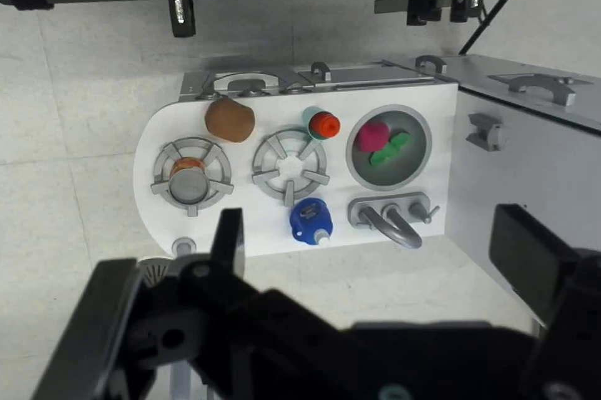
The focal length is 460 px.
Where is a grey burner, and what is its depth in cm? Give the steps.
Pixel: (289, 162)
Endpoints: (258, 185), (321, 145)
Apparent size = sqrt((321 - 258)^2 + (185 - 145)^2) = 75 px
True size: about 13.1 cm
Distance = focal length * true size / apparent size = 460 * 13.1 / 75 = 80.3 cm
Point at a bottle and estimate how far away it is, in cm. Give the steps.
Pixel: (311, 220)
Endpoints: (310, 197), (310, 244)
Apparent size = 244 - 197 = 47 px
True size: about 8.5 cm
Distance = focal length * true size / apparent size = 460 * 8.5 / 47 = 83.2 cm
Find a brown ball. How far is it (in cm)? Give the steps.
Pixel: (228, 117)
Endpoints: (207, 109), (252, 131)
Apparent size = sqrt((252 - 207)^2 + (131 - 109)^2) = 50 px
True size: about 7.8 cm
Distance = focal length * true size / apparent size = 460 * 7.8 / 50 = 71.8 cm
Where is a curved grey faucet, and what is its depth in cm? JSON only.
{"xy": [397, 230], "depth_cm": 80.2}
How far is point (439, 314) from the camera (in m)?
1.568
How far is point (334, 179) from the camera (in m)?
0.833
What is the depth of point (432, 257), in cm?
148.3
